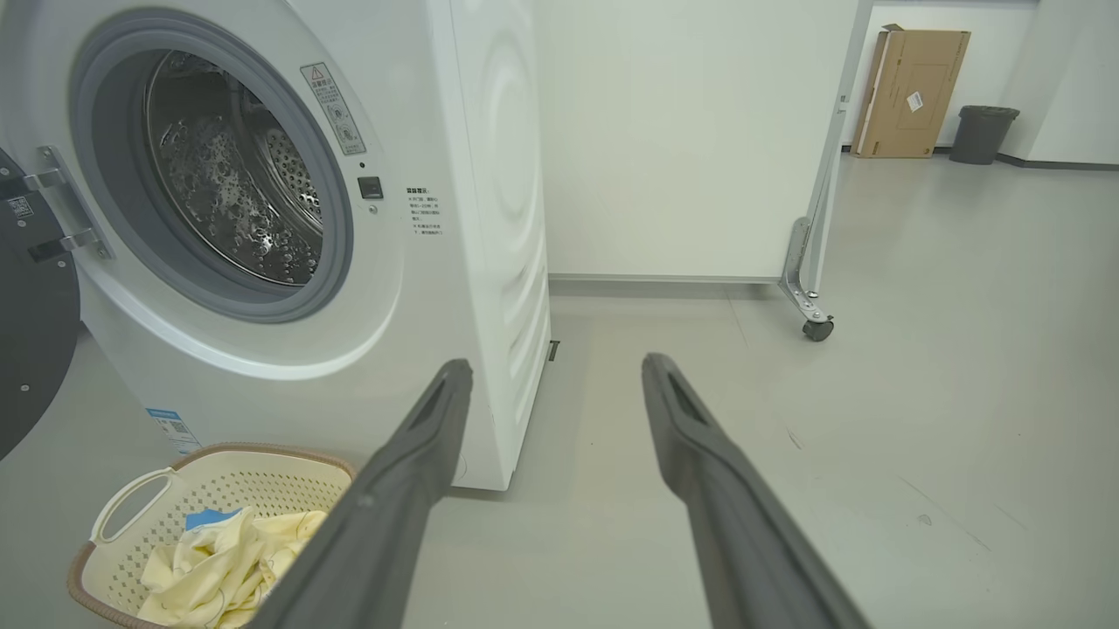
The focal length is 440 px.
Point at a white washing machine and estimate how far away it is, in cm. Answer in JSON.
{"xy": [420, 289], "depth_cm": 46.9}
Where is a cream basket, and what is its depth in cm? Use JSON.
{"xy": [149, 489], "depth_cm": 53.3}
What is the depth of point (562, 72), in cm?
90.2
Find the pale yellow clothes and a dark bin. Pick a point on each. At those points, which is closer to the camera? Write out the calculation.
Pale yellow clothes: pixel (218, 568), depth: about 44.9 cm
Dark bin: pixel (979, 134), depth: about 234.2 cm
Depths: 44.9 < 234.2
Answer: pale yellow clothes
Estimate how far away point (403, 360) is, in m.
0.53
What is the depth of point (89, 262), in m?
0.53
